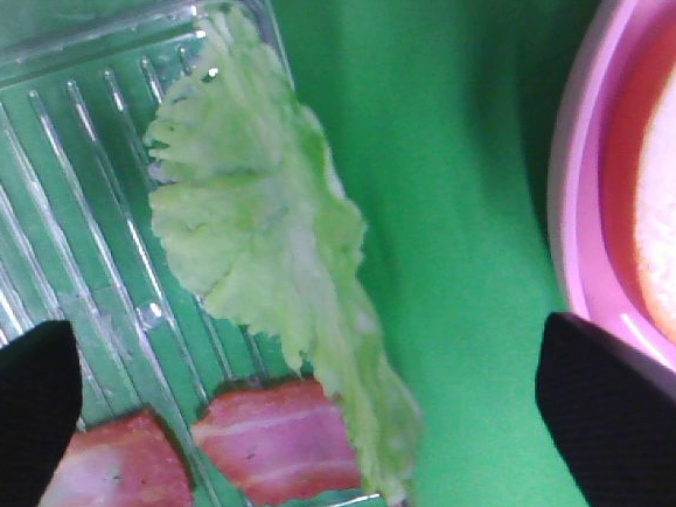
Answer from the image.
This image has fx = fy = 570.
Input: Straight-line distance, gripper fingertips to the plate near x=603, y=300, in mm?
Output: ~101 millimeters
